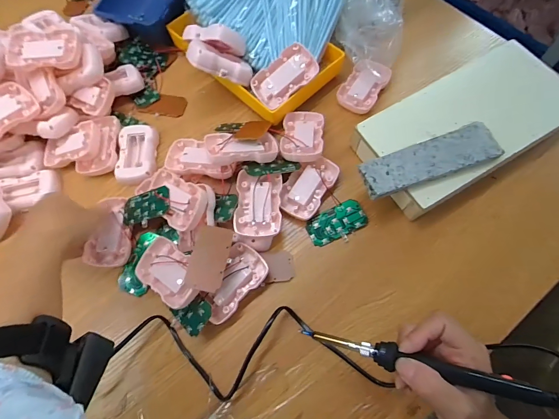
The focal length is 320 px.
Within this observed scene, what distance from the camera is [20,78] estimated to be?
0.433 m

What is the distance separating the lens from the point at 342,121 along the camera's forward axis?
1.530ft

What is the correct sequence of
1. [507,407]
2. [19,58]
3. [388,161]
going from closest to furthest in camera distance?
[388,161]
[19,58]
[507,407]

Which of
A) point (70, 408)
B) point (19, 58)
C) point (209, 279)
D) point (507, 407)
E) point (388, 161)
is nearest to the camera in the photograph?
point (70, 408)

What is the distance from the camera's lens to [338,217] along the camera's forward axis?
403mm

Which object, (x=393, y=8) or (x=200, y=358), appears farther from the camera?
(x=393, y=8)

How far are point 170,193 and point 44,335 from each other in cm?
19.5

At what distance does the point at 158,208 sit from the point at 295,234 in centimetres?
16.9

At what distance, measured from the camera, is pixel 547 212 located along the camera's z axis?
1.272 feet

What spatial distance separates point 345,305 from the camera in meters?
0.372

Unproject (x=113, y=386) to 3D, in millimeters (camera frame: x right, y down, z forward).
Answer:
(-181, 193, 347)

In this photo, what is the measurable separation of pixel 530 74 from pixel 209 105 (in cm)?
46.0

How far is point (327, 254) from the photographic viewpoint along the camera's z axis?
39.2 centimetres

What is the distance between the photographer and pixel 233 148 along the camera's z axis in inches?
15.56

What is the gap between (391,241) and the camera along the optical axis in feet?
1.288

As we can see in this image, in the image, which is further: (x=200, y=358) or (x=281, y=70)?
(x=281, y=70)

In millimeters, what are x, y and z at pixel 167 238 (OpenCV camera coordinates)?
(-141, 36, 399)

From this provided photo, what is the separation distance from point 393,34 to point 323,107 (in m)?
0.143

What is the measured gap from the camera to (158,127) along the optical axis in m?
0.471

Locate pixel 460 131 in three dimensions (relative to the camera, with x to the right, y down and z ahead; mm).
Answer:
(219, -94, 383)

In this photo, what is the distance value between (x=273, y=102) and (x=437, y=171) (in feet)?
0.761

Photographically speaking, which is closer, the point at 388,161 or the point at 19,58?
the point at 388,161

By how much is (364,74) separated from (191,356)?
0.440 metres
